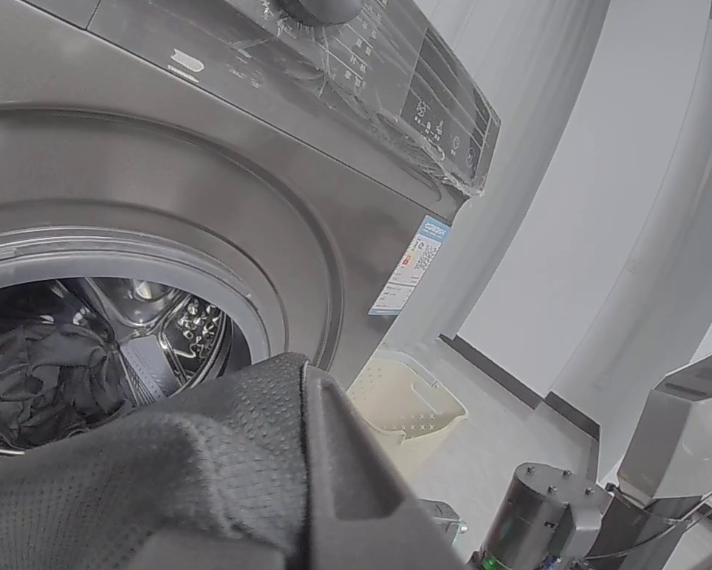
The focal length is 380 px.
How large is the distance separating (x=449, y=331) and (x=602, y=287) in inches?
37.71

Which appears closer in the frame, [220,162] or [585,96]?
[220,162]

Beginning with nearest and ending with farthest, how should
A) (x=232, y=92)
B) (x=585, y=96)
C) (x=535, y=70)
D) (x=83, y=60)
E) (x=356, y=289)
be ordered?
(x=83, y=60), (x=232, y=92), (x=356, y=289), (x=535, y=70), (x=585, y=96)

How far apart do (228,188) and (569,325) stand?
8.100 ft

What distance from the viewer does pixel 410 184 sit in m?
0.31

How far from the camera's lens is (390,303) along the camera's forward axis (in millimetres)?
415

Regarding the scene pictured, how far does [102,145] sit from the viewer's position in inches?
5.73

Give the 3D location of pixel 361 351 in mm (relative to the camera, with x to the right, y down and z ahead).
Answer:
(6, 73, 434)

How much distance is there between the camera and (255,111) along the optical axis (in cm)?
17.8

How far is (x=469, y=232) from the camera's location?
73.25 inches

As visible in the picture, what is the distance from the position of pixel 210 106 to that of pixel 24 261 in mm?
122

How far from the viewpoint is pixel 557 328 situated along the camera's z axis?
2285 millimetres

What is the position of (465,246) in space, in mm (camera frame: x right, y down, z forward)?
(544, -175, 1911)

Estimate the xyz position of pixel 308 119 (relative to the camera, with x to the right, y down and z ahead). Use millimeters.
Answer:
(-26, -94, 203)

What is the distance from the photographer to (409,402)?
3.566 ft

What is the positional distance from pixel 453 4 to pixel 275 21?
3.703 ft

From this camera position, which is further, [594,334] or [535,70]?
[594,334]

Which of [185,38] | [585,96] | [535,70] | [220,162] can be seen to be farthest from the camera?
[585,96]

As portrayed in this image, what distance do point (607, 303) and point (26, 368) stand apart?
2.69 metres

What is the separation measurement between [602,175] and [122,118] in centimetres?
256.7

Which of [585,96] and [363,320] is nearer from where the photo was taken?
[363,320]

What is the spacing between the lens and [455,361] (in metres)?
2.42

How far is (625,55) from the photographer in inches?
75.97
